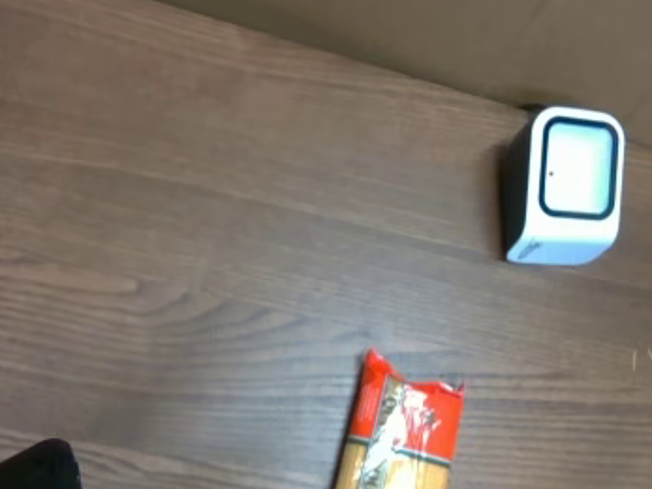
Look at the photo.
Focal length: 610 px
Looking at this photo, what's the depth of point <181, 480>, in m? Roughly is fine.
approx. 0.45 metres
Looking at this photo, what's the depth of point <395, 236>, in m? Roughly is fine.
approx. 0.54 metres
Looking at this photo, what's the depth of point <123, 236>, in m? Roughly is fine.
approx. 0.51 metres
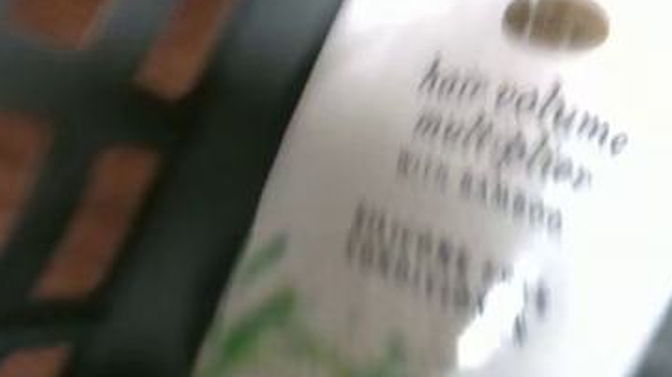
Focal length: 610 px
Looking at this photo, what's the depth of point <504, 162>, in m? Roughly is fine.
approx. 0.08 metres
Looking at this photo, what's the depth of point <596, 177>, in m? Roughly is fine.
approx. 0.07 metres
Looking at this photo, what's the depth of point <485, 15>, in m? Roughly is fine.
approx. 0.08 metres
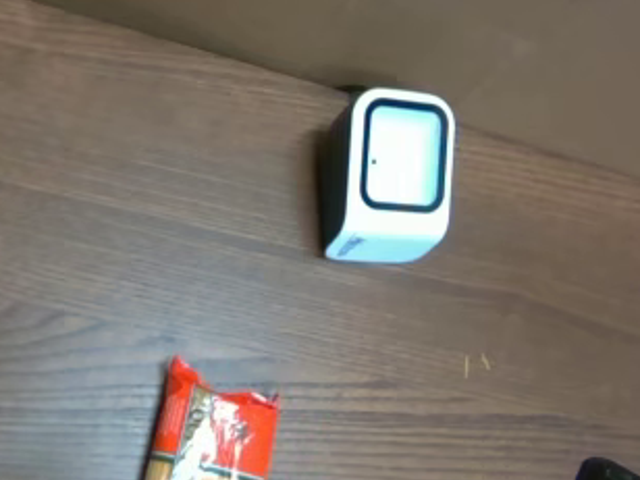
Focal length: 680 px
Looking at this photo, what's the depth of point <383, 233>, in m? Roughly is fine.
approx. 0.54 metres
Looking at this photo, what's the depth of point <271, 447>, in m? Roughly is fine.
approx. 0.48 metres
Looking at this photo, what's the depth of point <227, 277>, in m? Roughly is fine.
approx. 0.53 metres
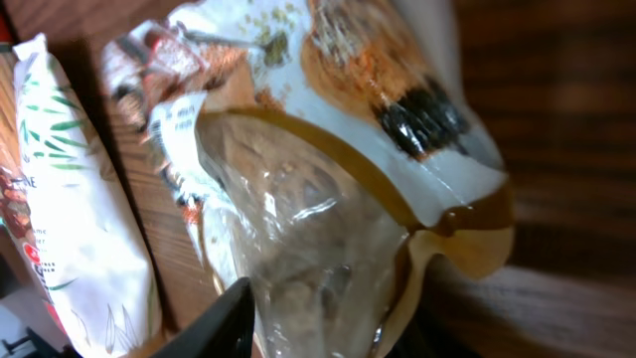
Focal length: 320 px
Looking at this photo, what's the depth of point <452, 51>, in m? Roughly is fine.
approx. 0.08 metres
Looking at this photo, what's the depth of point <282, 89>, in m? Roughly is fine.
approx. 0.08 metres
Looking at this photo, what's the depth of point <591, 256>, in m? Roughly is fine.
approx. 0.08 metres
